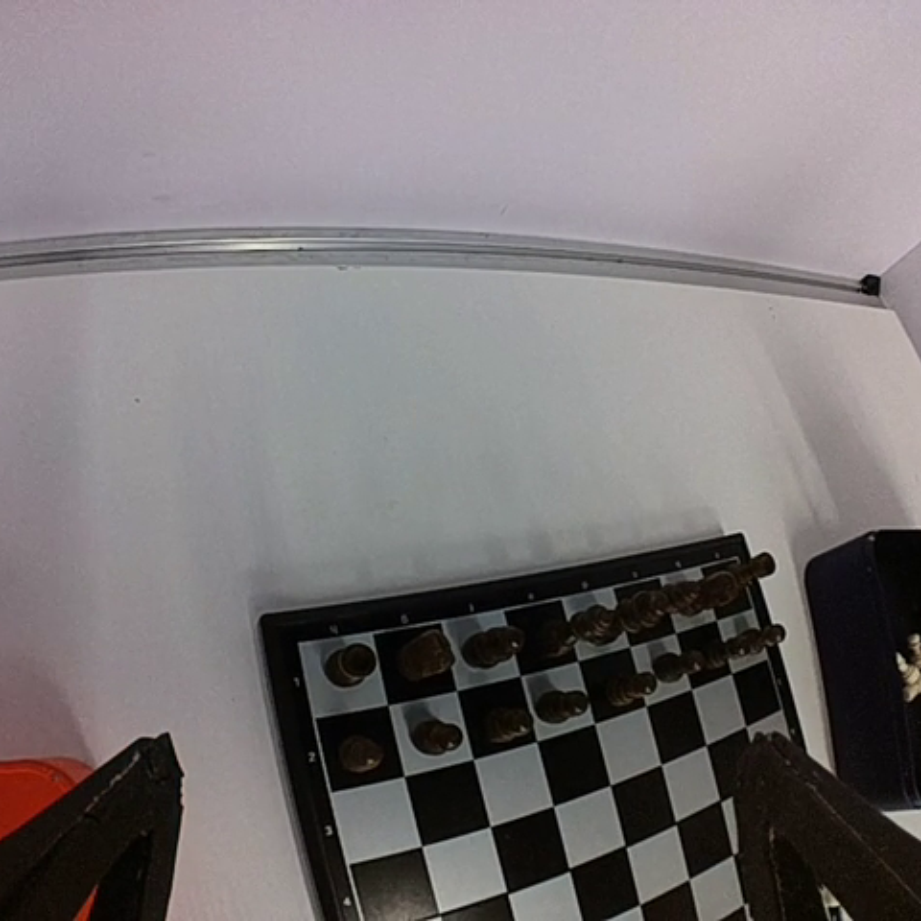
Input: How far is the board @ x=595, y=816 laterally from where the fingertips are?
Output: 2.5 inches to the right
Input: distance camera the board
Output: about 10.4 inches
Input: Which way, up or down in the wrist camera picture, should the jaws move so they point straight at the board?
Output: down
